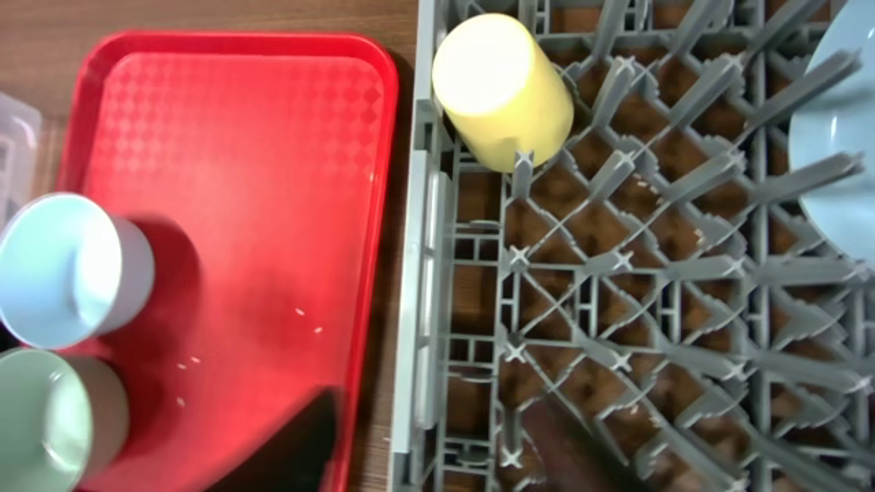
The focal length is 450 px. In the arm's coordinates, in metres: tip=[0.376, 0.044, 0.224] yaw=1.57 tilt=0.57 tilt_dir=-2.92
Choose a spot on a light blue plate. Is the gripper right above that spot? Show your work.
Light blue plate: at (834, 123)
Going straight down, the gripper lands at: (478, 334)
Error right in the image ≈ 0.213 m
Error up in the image ≈ 0.127 m
Image right, in the arm's axes = (cos(yaw), sin(yaw)) = (cos(1.57), sin(1.57)) = (0.001, 1.000)
Image up, in the arm's axes = (-sin(yaw), cos(yaw)) = (-1.000, 0.001)
Move = error right · image right + error up · image up = 0.213 · (0.001, 1.000) + 0.127 · (-1.000, 0.001) = (-0.127, 0.213) m
Target = tip + move = (0.376, 0.044) + (-0.127, 0.213) = (0.249, 0.257) m
Distance to move = √((-0.127)² + 0.213²) = 0.248 m
Lined up (within 0.02 m)? 0.248 ≥ 0.02, so no
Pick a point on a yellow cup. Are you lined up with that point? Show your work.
Yellow cup: at (496, 81)
Going straight down, the gripper lands at: (478, 334)
Error right in the image ≈ 0.015 m
Error up in the image ≈ 0.138 m
Image right, in the arm's axes = (cos(yaw), sin(yaw)) = (cos(1.57), sin(1.57)) = (0.001, 1.000)
Image up, in the arm's axes = (-sin(yaw), cos(yaw)) = (-1.000, 0.001)
Move = error right · image right + error up · image up = 0.015 · (0.001, 1.000) + 0.138 · (-1.000, 0.001) = (-0.138, 0.015) m
Target = tip + move = (0.376, 0.044) + (-0.138, 0.015) = (0.238, 0.059) m
Distance to move = √((-0.138)² + 0.015²) = 0.139 m
Lined up (within 0.02 m)? 0.139 ≥ 0.02, so no
